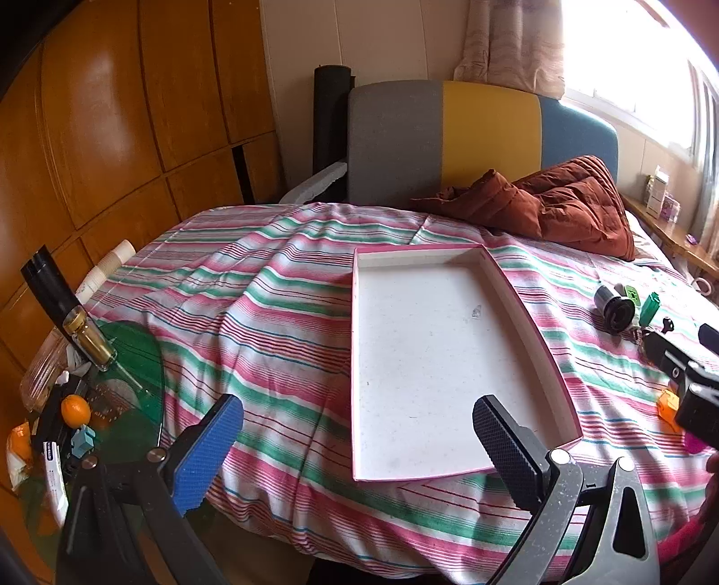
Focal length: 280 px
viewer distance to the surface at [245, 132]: 101 cm
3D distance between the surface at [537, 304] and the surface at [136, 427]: 51 cm
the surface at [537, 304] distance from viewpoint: 30 cm
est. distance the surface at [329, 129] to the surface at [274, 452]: 120 cm
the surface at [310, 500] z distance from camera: 17 cm
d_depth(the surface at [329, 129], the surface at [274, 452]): 78 cm
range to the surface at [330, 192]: 106 cm
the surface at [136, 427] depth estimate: 22 cm
